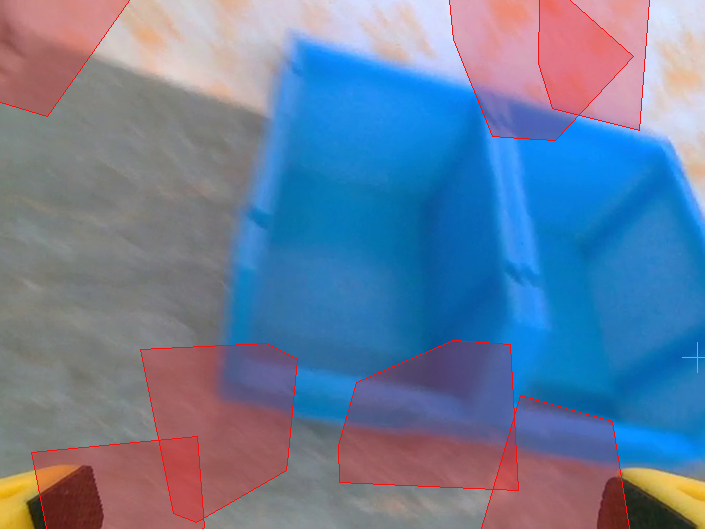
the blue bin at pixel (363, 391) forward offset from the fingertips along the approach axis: 165 mm
